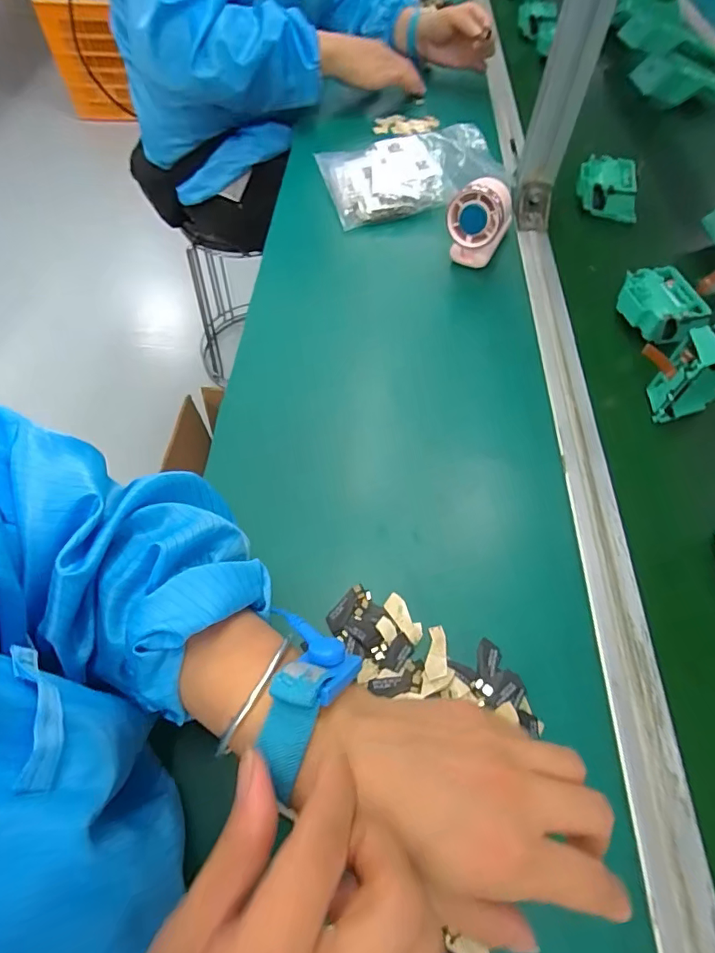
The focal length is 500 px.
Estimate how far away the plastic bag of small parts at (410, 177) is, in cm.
64.1
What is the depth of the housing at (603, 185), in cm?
64.0
